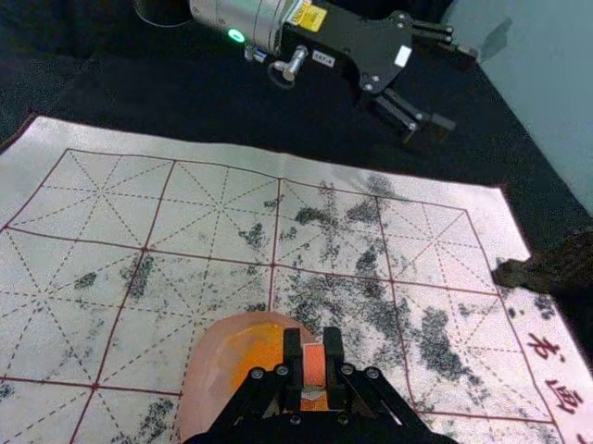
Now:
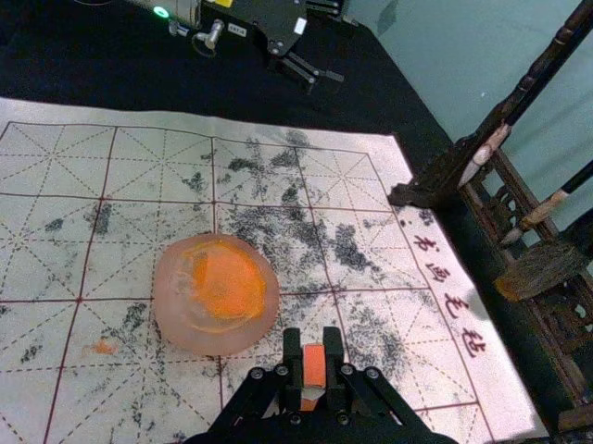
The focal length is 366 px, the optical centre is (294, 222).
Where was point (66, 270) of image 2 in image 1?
[86, 344]
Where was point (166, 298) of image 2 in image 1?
[198, 398]
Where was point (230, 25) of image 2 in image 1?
[315, 53]
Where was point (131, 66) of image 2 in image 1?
[202, 90]
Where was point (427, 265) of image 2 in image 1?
[548, 383]
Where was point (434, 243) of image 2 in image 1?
[556, 348]
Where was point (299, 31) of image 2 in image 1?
[401, 63]
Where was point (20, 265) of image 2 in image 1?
[38, 331]
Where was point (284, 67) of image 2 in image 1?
[379, 107]
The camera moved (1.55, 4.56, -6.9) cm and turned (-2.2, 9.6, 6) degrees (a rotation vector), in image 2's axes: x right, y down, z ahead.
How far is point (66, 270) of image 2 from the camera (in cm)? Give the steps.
In image 1: (86, 344)
Lens distortion: small
Without the rotation = (86, 344) rotated by (2.2, -9.6, -6) degrees = (15, 368)
Shift in y = 368 - 270 = 98 px
Pixels from centre = 368 - 222 = 146 px
Depth = (focal length · move down - pixels from centre · move ahead) / shift = (366 · 4.56 - 146 · (-6.9)) / 98 = (1668.96 - (-1007.4)) / 98 = 2676.36 / 98 = 27.3 cm
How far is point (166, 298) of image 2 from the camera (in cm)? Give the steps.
In image 1: (198, 398)
Lens distortion: small
Without the rotation = (198, 398) rotated by (2.2, -9.6, -6) degrees = (151, 403)
Shift in y = 403 - 298 = 105 px
Pixels from centre = 403 - 222 = 181 px
Depth = (focal length · move down - pixels from centre · move ahead) / shift = (366 · 4.56 - 181 · (-6.9)) / 105 = (1668.96 - (-1248.9)) / 105 = 2917.86 / 105 = 27.8 cm
